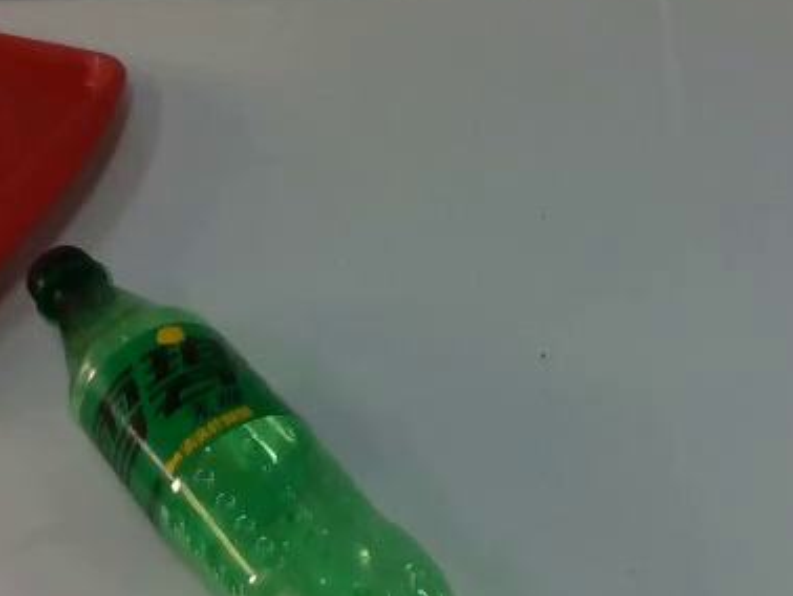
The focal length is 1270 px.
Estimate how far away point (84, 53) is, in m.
0.646
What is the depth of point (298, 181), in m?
0.610
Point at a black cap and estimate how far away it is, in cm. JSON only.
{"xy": [61, 269], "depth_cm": 52.0}
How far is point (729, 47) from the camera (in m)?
0.664
